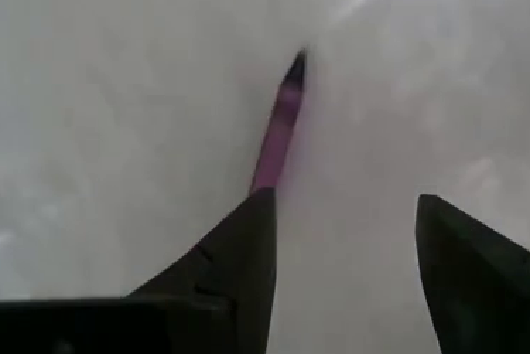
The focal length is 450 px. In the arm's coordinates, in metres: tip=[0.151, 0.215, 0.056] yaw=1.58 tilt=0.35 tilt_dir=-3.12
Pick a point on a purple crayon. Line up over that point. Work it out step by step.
Purple crayon: at (277, 139)
Where the gripper would land: (340, 193)
Gap right in the image ≈ -0.020 m
Gap up in the image ≈ 0.017 m
Image right, in the arm's axes = (cos(yaw), sin(yaw)) = (cos(1.58), sin(1.58)) = (-0.009, 1.000)
Image up, in the arm's axes = (-sin(yaw), cos(yaw)) = (-1.000, -0.009)
Move = gap right × image right + gap up × image up = -0.020 × (-0.009, 1.000) + 0.017 × (-1.000, -0.009) = (-0.017, -0.020) m
Target = tip + move = (0.151, 0.215) + (-0.017, -0.020) = (0.134, 0.195) m
Length of the move = √((-0.017)² + (-0.020)²) = 0.026 m
Lined up before moving (within 0.02 m)? 0.026 ≥ 0.02, so no
